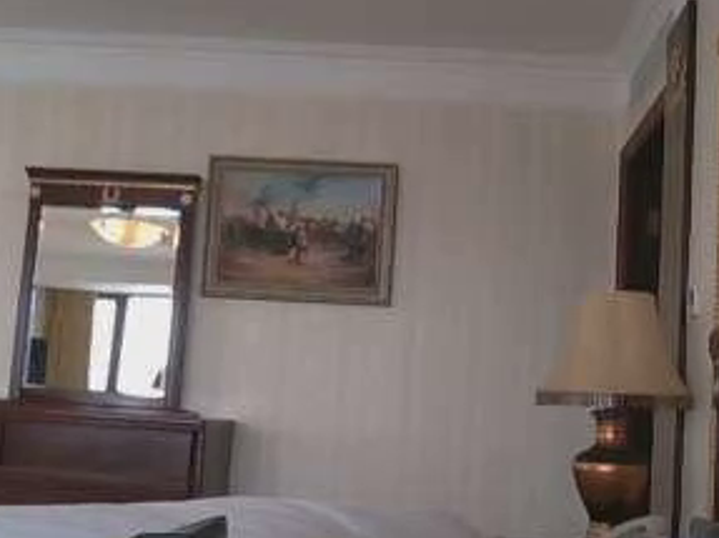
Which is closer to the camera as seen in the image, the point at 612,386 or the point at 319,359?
the point at 612,386

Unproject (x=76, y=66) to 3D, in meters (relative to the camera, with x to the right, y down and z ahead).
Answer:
(-1.191, -0.856, 4.268)

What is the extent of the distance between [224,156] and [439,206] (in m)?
0.918

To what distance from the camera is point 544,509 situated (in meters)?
3.842

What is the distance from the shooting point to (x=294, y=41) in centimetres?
415.6

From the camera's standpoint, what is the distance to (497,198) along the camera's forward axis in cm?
404.8

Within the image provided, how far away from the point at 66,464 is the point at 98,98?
158.0 centimetres

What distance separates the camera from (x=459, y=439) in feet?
12.835

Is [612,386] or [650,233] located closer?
[612,386]

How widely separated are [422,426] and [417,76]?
1.460m

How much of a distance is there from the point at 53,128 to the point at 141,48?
50.0 centimetres

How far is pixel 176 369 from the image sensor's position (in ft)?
13.178

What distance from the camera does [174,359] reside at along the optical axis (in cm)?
401.4

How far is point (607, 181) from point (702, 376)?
1631mm

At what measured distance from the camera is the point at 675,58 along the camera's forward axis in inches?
119.41

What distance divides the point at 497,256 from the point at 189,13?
1558mm

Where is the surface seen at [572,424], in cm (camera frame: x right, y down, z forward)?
(85.9, 62.6, 388.4)

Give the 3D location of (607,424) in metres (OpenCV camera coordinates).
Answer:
(0.684, 0.428, 2.650)

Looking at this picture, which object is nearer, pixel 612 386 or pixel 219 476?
pixel 612 386

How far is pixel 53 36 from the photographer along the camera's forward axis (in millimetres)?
4271

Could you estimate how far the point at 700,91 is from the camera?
9.178ft
